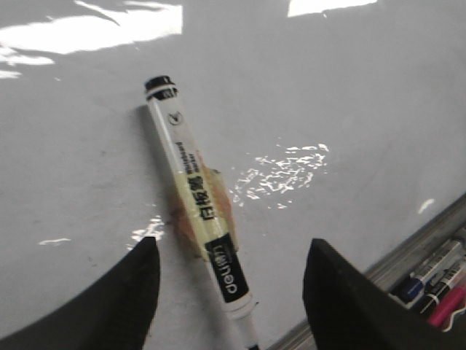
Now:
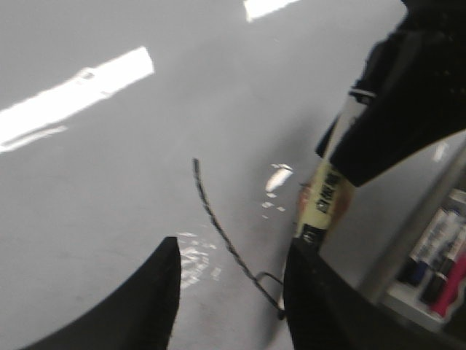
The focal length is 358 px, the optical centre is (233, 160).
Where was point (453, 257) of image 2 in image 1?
[448, 282]
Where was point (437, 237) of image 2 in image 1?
[436, 260]
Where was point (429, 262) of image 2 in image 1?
[424, 281]
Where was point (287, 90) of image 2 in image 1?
[360, 41]
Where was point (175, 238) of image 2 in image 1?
on the gripper
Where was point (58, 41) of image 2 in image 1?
out of view
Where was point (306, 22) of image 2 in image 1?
out of view
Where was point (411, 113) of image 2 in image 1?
out of view
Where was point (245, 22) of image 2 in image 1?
out of view
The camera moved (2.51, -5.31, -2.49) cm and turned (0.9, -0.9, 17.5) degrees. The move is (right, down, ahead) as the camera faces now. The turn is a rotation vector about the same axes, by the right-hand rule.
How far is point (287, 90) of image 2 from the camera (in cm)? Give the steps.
In image 1: (360, 41)
Lens distortion: small
With the camera's turn undone = (360, 41) rotated by (-0.9, 0.9, -17.5) degrees = (325, 13)
Disparity in y = 13 - 90 = -77 px
Pixels from centre = 13 - 160 = -147 px
Depth = (focal length * move down - pixels from centre * move ahead) / disparity = (358 * (-5.31) - (-147) * (-2.49)) / (-77) = (-1900.98 - 366.03) / (-77) = -2267.01 / (-77) = 29.4 cm
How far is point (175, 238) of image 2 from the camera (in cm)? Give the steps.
In image 1: it moves with the camera, so can't triangulate
Depth ≈ 10.8 cm
